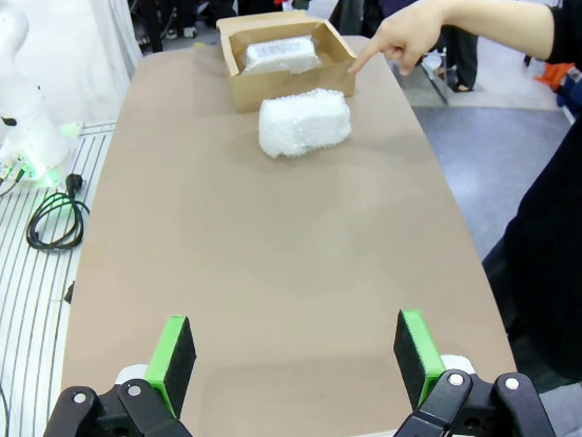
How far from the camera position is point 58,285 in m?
0.640

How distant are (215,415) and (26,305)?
0.480 m

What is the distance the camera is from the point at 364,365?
17.09 inches

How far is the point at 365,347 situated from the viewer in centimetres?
44.8

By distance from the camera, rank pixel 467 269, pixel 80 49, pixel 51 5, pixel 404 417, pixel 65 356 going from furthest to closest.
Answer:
pixel 80 49
pixel 51 5
pixel 467 269
pixel 65 356
pixel 404 417

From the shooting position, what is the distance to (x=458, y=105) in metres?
2.205

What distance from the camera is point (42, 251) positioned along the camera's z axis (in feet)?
2.244

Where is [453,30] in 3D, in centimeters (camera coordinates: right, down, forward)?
(99.2, -114.0, 199.8)

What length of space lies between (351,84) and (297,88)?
11.0 cm

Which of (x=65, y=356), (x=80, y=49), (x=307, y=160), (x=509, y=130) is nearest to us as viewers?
(x=65, y=356)

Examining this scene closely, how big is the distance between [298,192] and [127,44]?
1888mm

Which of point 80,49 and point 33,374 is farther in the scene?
point 80,49

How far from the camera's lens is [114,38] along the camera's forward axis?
173.5cm

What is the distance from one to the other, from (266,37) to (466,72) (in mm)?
1900

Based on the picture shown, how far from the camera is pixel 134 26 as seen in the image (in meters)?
2.550

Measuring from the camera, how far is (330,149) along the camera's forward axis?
653 millimetres

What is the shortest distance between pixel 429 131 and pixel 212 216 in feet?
5.882

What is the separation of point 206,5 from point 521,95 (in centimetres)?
253.2

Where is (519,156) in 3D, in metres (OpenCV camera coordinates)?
(1.327, -0.354, 1.945)

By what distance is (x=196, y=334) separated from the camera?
18.15 inches

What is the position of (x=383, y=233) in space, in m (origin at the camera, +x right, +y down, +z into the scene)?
(0.134, 0.022, 0.548)

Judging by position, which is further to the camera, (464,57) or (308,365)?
(464,57)

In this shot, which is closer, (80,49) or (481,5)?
(481,5)
